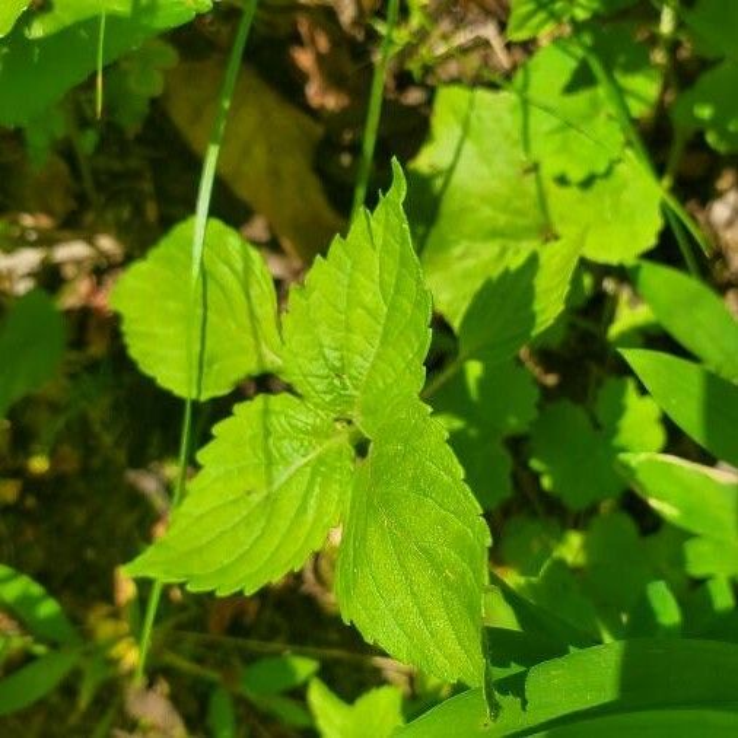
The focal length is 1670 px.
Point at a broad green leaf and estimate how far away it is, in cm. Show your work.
Pixel: (414, 550)
Edges: (400, 413), (429, 673)
Span in the image = √((429 − 400)² + (673 − 413)²) = 262 px
True span ≈ 5.4 cm
Distance from the camera = focal length × true span ÷ span in the image = 1670 × 5.4 ÷ 262 = 34.4 cm
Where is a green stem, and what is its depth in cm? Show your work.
Pixel: (641, 148)
Edges: (582, 44), (708, 255)
Span in the image = √((708 − 582)² + (255 − 44)²) = 246 px
True span ≈ 6.3 cm
Distance from the camera = focal length × true span ÷ span in the image = 1670 × 6.3 ÷ 246 = 42.8 cm
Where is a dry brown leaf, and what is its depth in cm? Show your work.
Pixel: (258, 150)
Edges: (185, 61), (330, 239)
Span in the image = √((330 − 185)² + (239 − 61)²) = 230 px
True span ≈ 6.5 cm
Distance from the camera = focal length × true span ÷ span in the image = 1670 × 6.5 ÷ 230 = 47.2 cm
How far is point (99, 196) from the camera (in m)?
0.491
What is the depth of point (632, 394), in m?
0.461
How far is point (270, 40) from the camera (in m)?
0.478
